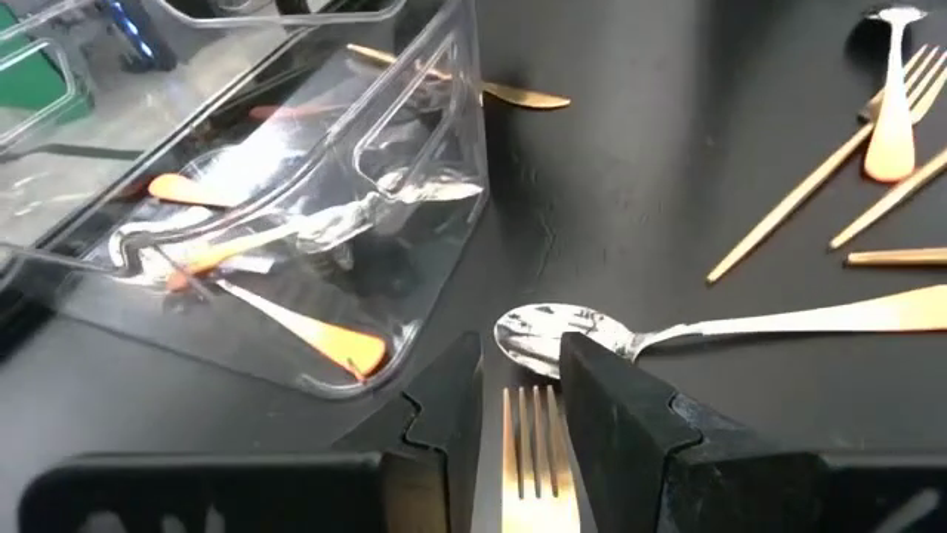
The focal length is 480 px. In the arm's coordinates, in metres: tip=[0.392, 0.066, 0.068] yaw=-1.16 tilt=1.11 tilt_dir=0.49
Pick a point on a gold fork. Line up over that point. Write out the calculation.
Gold fork: at (528, 441)
Going straight down, the gripper lands at: (544, 464)
Error right in the image ≈ -0.004 m
Error up in the image ≈ 0.008 m
Image right, in the arm's axes = (cos(yaw), sin(yaw)) = (cos(-1.16), sin(-1.16)) = (0.399, -0.917)
Image up, in the arm's axes = (-sin(yaw), cos(yaw)) = (0.917, 0.399)
Move = error right · image right + error up · image up = -0.004 · (0.399, -0.917) + 0.008 · (0.917, 0.399) = (0.006, 0.007) m
Goal = tip + move = (0.392, 0.066) + (0.006, 0.007) = (0.398, 0.073) m
Distance to move = √(0.006² + 0.007²) = 0.009 m
Already lined up (within 0.02 m)? 0.009 < 0.02, so yes
